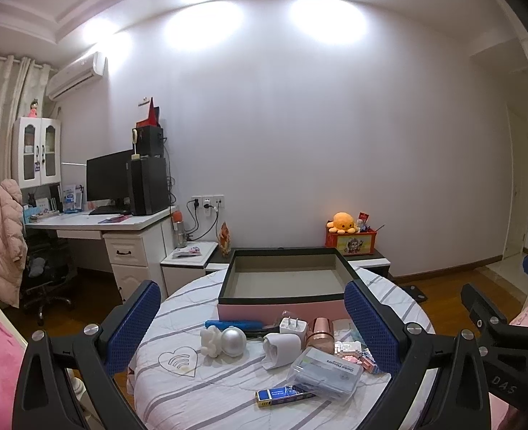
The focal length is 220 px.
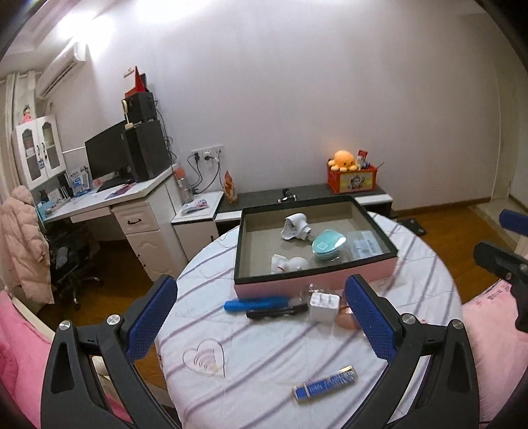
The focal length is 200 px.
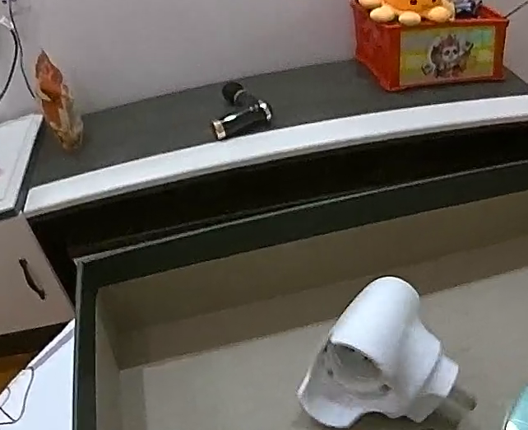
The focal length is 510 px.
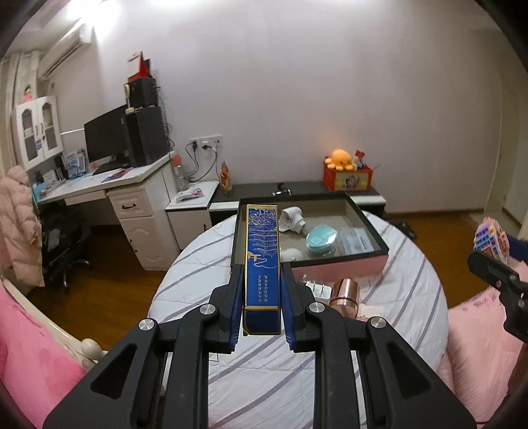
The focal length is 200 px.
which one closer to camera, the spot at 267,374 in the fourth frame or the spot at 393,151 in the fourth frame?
the spot at 267,374 in the fourth frame
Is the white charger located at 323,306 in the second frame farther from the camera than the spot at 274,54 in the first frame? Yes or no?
no
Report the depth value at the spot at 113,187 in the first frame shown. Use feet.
4.6 feet
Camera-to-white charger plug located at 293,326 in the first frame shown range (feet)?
1.0 feet
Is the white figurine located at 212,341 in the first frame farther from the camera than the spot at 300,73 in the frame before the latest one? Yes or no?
no
